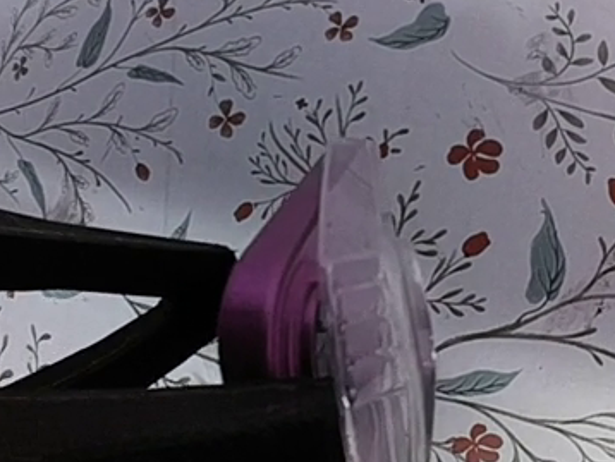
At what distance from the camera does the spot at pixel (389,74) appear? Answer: 19.6 centimetres
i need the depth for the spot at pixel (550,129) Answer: 17.5 centimetres
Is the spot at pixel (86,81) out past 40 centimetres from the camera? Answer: No
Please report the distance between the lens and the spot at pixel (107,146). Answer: 23.7 centimetres
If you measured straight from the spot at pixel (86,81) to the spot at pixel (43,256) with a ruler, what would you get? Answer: 17.5 centimetres
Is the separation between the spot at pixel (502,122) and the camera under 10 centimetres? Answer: No
